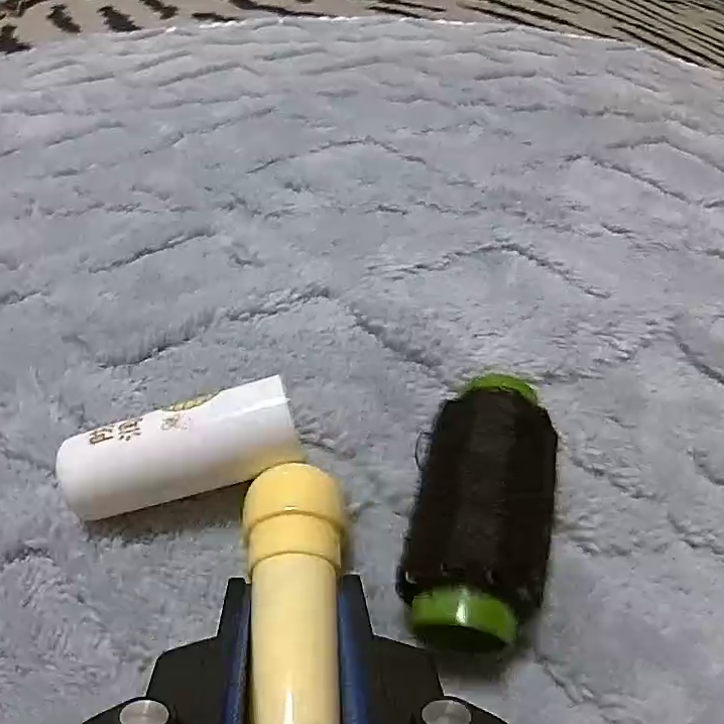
[request] Between the claim that the yellow tube is further left than the white bottle located at column 177, row 447 and the claim that the white bottle located at column 177, row 447 is further left than the yellow tube, which is mistaken, the second claim or the first claim?
[reply] The first claim
[request] If the box drawn around the yellow tube is expanded until it covers the white bottle located at column 177, row 447 too, which vertical edge of the box stays where it was, the right or left one?
[reply] Right
